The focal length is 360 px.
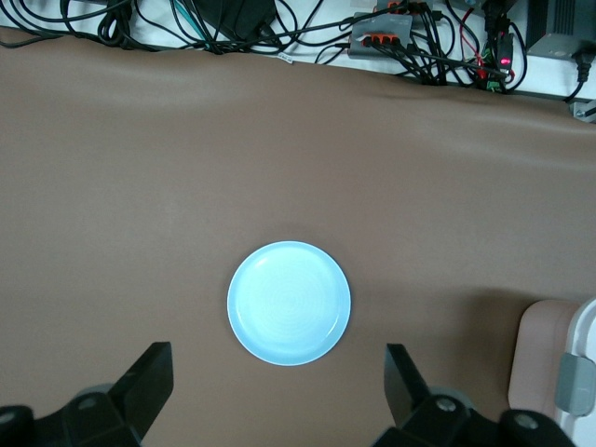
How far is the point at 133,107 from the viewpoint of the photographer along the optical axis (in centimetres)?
57.8

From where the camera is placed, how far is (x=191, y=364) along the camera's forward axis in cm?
54.7

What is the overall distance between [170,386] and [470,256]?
1.779 feet

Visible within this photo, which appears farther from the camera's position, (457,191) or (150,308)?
(457,191)

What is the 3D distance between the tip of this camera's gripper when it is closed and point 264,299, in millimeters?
397

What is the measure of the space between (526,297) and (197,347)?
52.7 centimetres

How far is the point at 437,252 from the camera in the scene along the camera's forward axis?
0.58m

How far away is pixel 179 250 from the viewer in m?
0.56

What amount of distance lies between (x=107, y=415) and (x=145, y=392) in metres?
0.03

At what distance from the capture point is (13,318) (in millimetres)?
542

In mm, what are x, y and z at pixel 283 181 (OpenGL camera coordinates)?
(-28, 74, -578)

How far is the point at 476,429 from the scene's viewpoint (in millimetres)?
100

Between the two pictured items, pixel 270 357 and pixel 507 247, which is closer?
pixel 270 357

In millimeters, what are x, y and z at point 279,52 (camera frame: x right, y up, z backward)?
(-35, 292, -600)

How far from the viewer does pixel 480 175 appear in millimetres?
593

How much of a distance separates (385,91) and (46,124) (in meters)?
0.55

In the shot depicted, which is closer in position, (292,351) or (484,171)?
(292,351)

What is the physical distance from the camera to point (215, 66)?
59.0cm

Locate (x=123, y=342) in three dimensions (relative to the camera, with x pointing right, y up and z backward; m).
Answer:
(-0.270, -0.175, -0.546)

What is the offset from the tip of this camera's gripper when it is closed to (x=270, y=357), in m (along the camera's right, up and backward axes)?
(-0.036, -0.133, -0.378)

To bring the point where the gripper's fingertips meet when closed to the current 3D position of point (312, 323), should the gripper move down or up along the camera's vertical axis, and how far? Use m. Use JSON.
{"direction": "down", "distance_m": 0.085}

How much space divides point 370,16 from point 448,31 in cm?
14.8

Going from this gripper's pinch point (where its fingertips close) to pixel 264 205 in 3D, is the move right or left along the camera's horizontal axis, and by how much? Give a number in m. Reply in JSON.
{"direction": "left", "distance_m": 0.047}

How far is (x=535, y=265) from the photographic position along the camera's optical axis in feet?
1.91

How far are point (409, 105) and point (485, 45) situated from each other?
17.8 centimetres
